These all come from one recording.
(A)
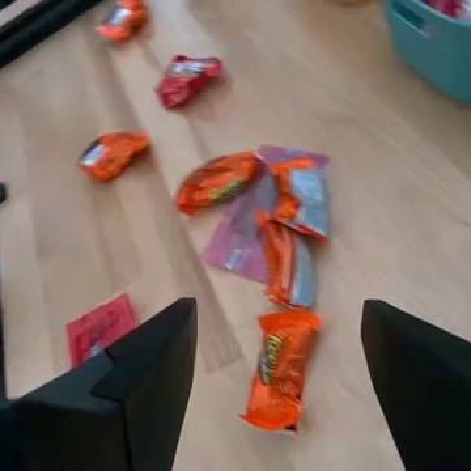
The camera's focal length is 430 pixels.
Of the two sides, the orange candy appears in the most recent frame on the left.
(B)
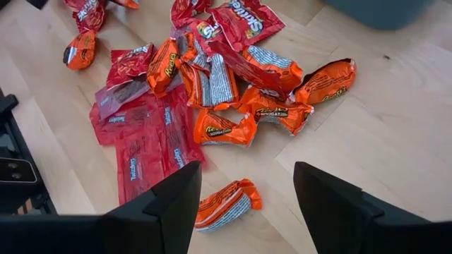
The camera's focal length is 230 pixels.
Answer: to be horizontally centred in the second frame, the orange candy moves right.
